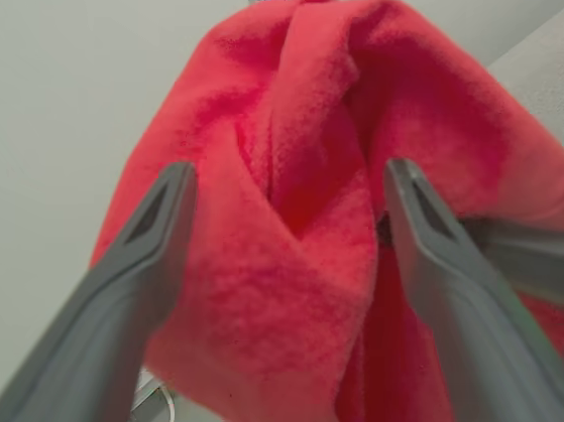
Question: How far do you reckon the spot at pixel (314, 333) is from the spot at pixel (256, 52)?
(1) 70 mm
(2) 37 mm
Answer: (1) 70 mm

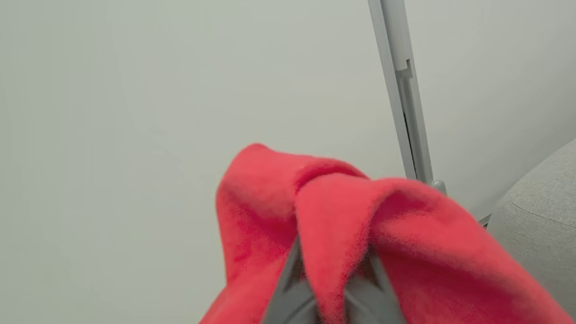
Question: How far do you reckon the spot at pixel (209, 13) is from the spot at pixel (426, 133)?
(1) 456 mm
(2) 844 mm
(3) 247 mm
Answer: (1) 456 mm

